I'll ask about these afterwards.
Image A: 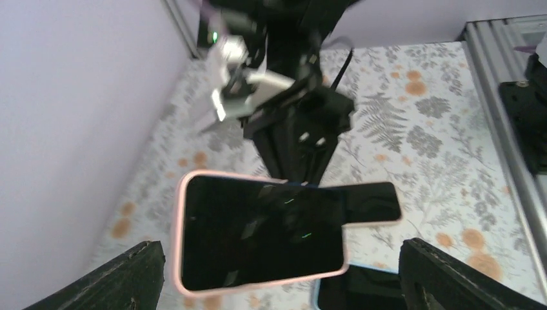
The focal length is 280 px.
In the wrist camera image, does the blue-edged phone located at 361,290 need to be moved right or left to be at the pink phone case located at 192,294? Left
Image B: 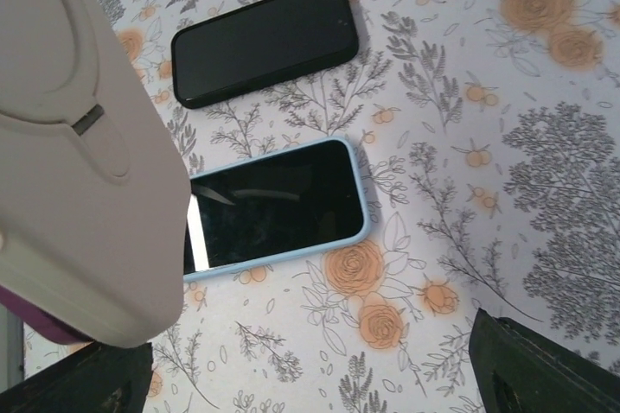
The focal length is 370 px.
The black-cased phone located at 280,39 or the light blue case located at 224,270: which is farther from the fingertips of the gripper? The black-cased phone
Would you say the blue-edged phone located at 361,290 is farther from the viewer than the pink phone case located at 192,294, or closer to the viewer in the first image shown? Farther
